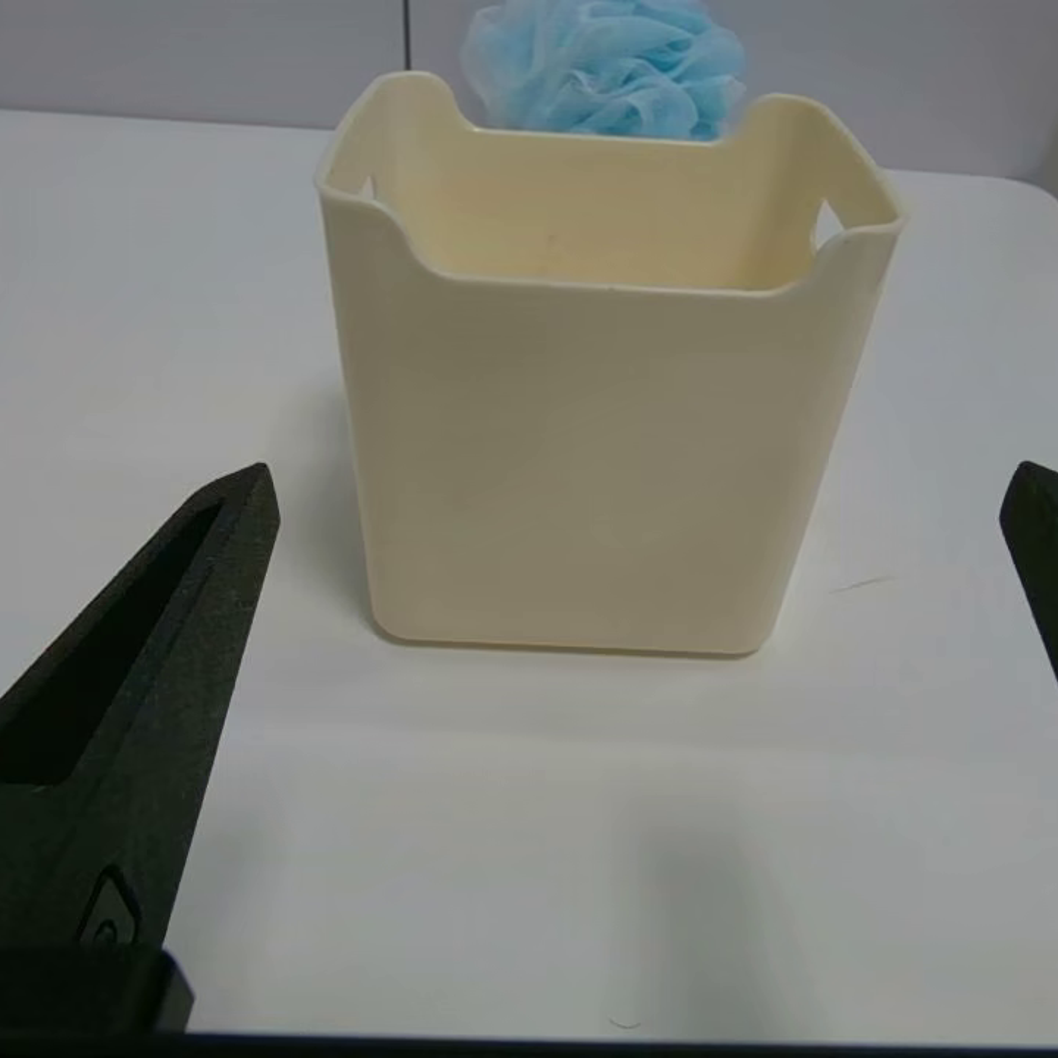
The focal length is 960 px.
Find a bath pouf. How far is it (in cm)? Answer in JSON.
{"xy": [606, 66], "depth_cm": 44.8}
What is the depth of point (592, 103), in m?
0.46
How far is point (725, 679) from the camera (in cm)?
25.4
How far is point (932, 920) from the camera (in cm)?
20.2
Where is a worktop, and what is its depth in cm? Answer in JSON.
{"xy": [46, 293], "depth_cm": 41.1}
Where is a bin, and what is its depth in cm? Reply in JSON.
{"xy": [591, 454], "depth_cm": 21.1}
